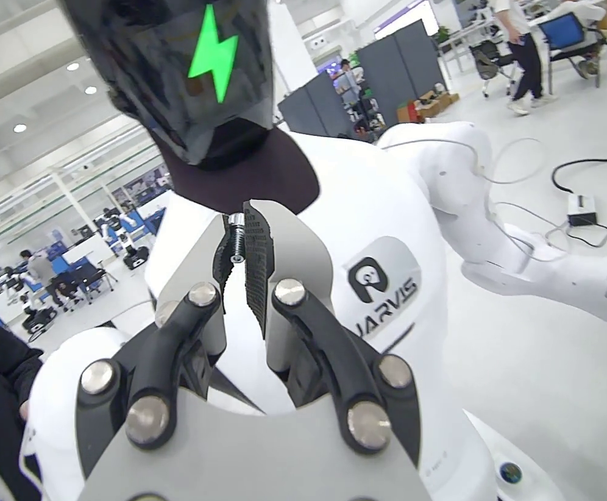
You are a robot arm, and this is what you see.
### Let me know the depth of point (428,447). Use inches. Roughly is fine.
15

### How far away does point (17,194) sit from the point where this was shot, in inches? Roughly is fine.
186

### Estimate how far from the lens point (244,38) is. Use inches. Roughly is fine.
8

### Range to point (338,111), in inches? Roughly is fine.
161

